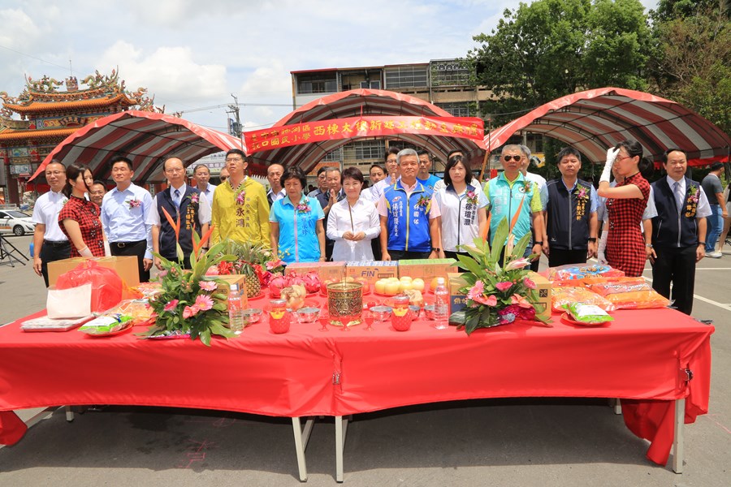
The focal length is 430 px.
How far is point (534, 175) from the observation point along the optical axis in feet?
13.9

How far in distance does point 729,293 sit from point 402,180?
4.61 m

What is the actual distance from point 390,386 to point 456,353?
1.14ft

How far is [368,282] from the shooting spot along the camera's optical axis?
8.79ft

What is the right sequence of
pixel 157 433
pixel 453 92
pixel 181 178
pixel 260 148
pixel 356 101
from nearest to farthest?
pixel 157 433, pixel 181 178, pixel 260 148, pixel 356 101, pixel 453 92

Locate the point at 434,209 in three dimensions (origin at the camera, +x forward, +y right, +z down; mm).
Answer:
(3559, 563, -277)

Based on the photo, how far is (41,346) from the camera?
2.04 meters

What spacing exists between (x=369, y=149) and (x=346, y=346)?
29547mm

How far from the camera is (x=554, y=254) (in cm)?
383

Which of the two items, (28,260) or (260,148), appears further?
(28,260)

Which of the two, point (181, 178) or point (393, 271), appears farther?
point (181, 178)

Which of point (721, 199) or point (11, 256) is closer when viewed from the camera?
point (721, 199)

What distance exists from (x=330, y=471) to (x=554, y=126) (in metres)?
7.61

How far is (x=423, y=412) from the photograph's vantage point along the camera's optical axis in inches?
106

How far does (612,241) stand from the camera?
10.1ft

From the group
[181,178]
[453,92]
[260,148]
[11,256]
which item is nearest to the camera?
[181,178]

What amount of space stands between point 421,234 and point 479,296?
167cm

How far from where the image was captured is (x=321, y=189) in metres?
5.95

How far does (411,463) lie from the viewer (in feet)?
7.14

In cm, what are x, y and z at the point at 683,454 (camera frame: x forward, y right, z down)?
(214, 157, 105)

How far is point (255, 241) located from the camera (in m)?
3.72

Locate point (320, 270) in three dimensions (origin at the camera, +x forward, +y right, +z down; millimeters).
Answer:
(2783, -289, 175)

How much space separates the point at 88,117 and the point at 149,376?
28636 millimetres
